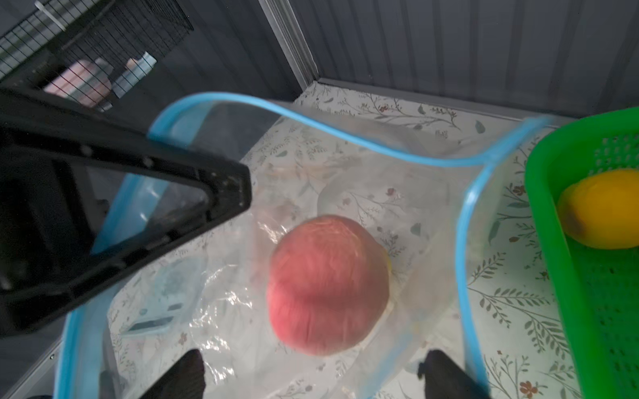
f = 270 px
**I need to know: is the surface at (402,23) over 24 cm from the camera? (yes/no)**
Yes

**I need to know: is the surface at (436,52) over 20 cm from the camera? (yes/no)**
Yes

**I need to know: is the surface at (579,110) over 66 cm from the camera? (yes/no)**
No

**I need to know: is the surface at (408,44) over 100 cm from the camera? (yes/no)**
No

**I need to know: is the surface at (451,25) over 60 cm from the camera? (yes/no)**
No

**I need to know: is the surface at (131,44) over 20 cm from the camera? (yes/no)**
Yes

